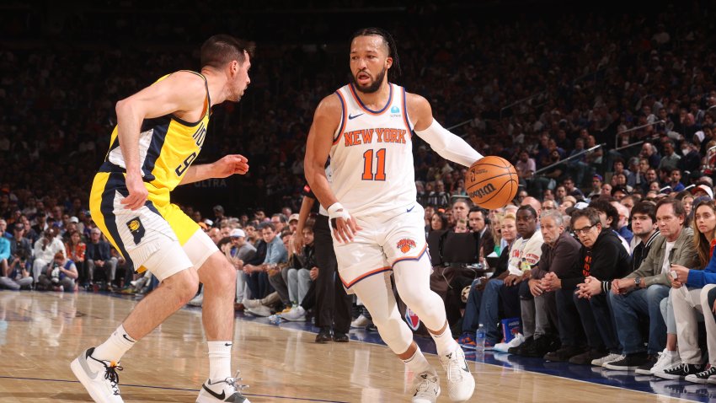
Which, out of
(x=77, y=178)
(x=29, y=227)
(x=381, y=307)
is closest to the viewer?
(x=381, y=307)

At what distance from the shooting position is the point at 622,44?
19.0 m

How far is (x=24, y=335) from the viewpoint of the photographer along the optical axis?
24.0 ft

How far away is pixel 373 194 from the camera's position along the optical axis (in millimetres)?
4531

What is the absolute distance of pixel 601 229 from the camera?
6977mm

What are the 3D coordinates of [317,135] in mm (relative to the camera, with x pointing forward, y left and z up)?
(4555, 229, 371)

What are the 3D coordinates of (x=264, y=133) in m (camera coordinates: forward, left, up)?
(23.00, 2.66, 1.92)

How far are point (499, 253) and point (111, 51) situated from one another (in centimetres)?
2110

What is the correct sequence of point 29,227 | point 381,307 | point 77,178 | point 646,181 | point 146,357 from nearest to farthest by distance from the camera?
point 381,307, point 146,357, point 646,181, point 29,227, point 77,178

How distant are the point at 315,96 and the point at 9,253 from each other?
437 inches

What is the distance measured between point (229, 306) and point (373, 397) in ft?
3.43

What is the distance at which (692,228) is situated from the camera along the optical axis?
6.06 m

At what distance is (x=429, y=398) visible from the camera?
443 centimetres

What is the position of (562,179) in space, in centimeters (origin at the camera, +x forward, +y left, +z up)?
(1429, -360, 39)

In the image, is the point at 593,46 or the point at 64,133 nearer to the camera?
the point at 593,46

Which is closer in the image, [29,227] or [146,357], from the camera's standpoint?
[146,357]

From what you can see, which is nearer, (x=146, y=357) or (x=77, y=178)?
(x=146, y=357)

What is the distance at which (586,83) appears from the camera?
17797mm

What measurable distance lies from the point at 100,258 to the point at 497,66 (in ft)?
36.4

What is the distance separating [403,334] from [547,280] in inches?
110

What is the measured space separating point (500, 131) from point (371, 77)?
1379 centimetres

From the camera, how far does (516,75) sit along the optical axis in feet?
66.0

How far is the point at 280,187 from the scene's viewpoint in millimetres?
19625
